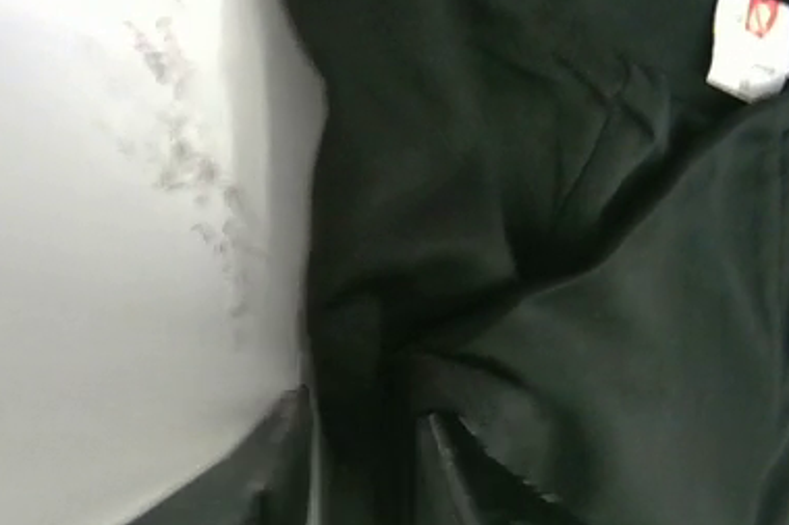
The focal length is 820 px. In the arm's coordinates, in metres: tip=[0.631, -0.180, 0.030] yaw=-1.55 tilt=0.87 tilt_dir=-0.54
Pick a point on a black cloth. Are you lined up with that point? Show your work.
Black cloth: at (615, 289)
Going straight down, the gripper lands at: (348, 399)
Error right in the picture ≈ 0.067 m
Error up in the picture ≈ 0.016 m
Picture right, in the arm's axes = (cos(yaw), sin(yaw)) = (cos(-1.55), sin(-1.55)) = (0.021, -1.000)
Picture up, in the arm's axes = (-sin(yaw), cos(yaw)) = (1.000, 0.021)
Move = error right × picture right + error up × picture up = 0.067 × (0.021, -1.000) + 0.016 × (1.000, 0.021) = (0.017, -0.067) m
Goal = tip + move = (0.631, -0.180) + (0.017, -0.067) = (0.648, -0.247) m
Distance to move = √(0.017² + (-0.067)²) = 0.069 m
Lined up (within 0.02 m)? 0.069 ≥ 0.02, so no
